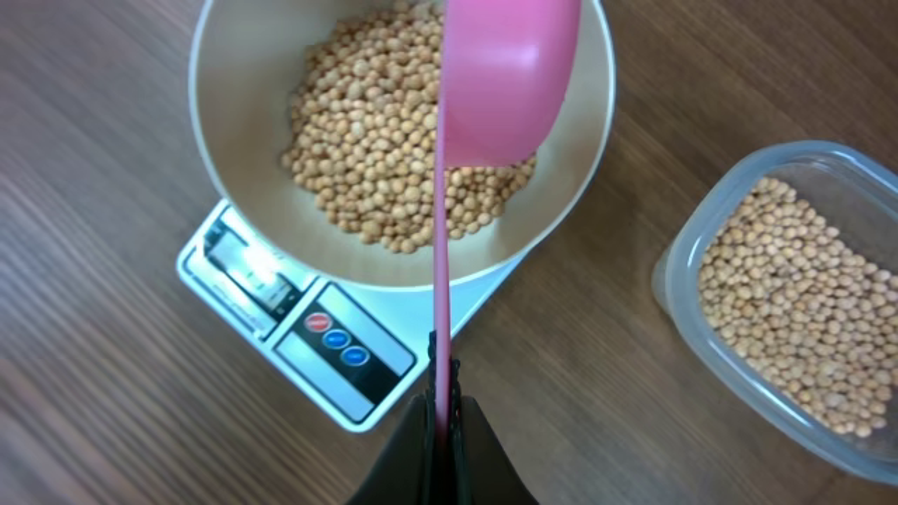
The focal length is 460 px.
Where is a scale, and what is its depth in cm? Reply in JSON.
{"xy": [338, 331], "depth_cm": 25.7}
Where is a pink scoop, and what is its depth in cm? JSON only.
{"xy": [510, 37], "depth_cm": 9.9}
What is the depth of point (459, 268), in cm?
20.2
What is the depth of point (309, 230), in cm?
21.1
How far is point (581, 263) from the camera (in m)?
0.276
